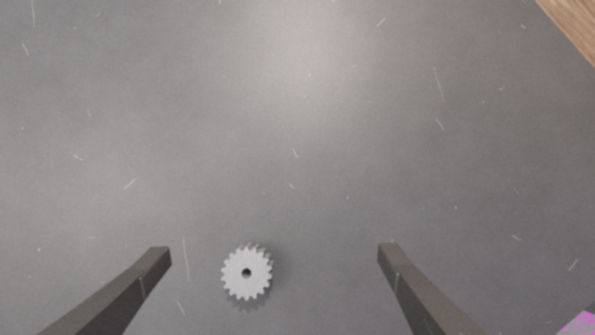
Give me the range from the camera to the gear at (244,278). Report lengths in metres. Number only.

0.217

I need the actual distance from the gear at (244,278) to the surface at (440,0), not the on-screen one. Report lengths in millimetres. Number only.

365

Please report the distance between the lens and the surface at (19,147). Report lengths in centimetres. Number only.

24.9

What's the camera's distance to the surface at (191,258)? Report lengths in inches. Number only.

9.4

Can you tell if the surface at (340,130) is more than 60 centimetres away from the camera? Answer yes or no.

No

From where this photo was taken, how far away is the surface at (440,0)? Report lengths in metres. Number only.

0.281

